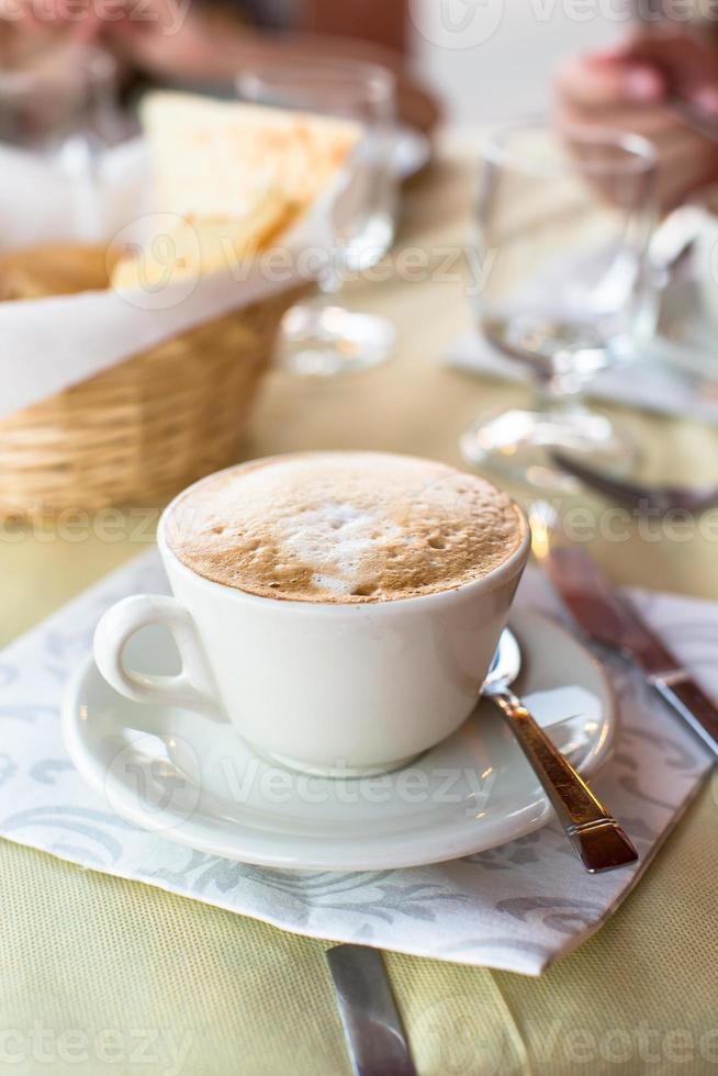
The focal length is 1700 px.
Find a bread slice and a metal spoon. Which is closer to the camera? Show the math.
Bread slice: at (228, 181), depth ≈ 70.8 cm
Metal spoon: at (557, 771), depth ≈ 43.2 cm
Depths: 43.2 < 70.8
Answer: metal spoon
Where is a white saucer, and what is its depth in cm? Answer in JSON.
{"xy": [335, 810], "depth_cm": 42.9}
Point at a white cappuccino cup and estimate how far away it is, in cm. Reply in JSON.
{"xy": [318, 663], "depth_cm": 42.8}
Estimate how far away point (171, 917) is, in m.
0.422
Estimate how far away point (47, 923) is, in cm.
41.9
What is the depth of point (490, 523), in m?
0.460
